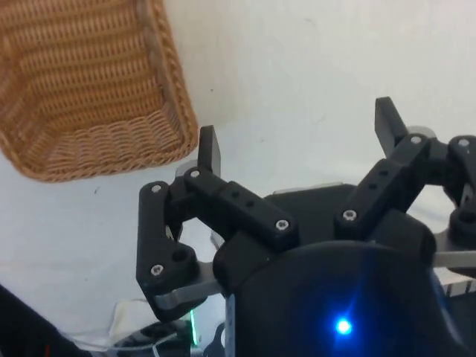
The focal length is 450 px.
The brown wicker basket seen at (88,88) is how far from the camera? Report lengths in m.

0.464 m

